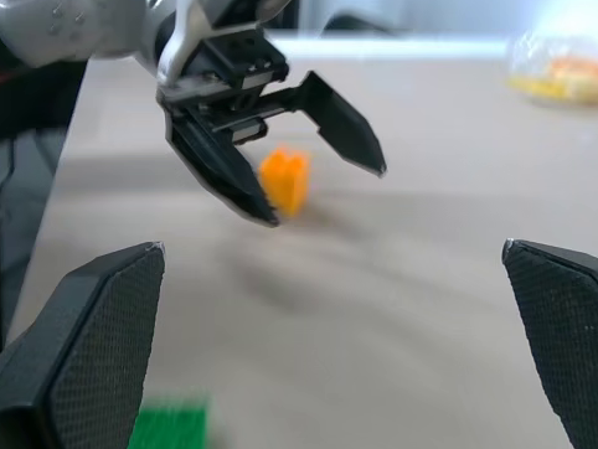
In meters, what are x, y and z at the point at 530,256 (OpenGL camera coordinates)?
(0.044, -0.006, -0.093)

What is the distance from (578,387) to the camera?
0.260 ft

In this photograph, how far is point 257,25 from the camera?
0.273m

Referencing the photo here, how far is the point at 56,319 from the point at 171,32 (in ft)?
0.805

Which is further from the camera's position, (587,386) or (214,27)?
(214,27)

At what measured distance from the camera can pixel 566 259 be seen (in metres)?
0.085

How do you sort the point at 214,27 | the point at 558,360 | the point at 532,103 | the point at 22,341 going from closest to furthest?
the point at 22,341 → the point at 558,360 → the point at 214,27 → the point at 532,103

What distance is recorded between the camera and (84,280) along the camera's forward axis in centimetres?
7.5

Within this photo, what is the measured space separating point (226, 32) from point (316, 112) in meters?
0.080

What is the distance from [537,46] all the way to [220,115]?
60.6 centimetres

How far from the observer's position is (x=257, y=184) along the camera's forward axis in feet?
0.833

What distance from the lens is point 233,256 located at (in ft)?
1.057

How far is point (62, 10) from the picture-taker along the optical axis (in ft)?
0.894

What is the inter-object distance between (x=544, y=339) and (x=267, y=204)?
0.177 metres

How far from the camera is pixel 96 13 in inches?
10.97

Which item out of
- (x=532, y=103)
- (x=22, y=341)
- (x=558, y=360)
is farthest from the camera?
(x=532, y=103)

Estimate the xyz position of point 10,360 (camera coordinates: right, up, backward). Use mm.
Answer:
(-37, -17, -62)

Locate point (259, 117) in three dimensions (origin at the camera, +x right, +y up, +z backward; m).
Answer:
(-0.025, 0.068, -0.308)

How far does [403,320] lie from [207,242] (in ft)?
0.452

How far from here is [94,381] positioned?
2.69 inches

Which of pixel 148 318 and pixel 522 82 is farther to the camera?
pixel 522 82

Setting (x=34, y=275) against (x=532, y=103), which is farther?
(x=532, y=103)

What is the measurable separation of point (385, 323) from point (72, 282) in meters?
0.230
